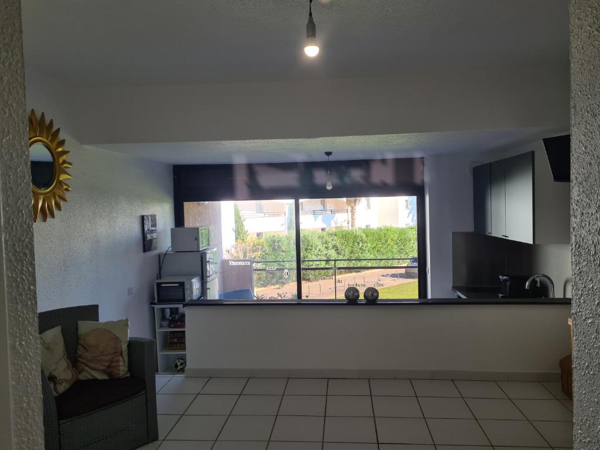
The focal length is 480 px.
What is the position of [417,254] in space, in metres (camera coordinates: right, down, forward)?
(1.59, 0.39, 6.48)

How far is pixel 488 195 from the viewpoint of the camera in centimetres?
529

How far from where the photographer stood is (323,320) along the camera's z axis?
14.4 ft

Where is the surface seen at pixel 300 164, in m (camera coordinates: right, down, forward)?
(0.01, -0.82, 6.57)

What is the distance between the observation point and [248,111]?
4.22 meters

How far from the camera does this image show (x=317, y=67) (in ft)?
12.5

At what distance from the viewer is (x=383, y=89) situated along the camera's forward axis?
13.5 feet

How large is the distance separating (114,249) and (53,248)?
3.27 ft

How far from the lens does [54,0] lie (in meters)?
2.50

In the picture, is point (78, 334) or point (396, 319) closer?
point (78, 334)

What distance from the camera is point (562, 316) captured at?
4.13m

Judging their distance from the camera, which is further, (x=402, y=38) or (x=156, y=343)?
(x=156, y=343)

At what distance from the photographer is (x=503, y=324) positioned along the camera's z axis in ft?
13.8

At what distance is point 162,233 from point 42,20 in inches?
142

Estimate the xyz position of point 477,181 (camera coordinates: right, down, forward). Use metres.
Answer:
(2.12, -0.52, 5.73)

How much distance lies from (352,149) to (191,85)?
1.79m

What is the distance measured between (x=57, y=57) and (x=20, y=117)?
114 inches

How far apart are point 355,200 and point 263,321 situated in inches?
108

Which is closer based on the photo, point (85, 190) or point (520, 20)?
point (520, 20)

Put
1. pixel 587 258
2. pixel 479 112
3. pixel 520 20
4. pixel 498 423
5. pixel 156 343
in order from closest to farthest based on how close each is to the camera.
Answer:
pixel 587 258
pixel 520 20
pixel 498 423
pixel 479 112
pixel 156 343

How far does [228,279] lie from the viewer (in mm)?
6797

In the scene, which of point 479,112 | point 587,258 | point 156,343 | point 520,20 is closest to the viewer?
point 587,258

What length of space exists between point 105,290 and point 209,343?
3.73ft
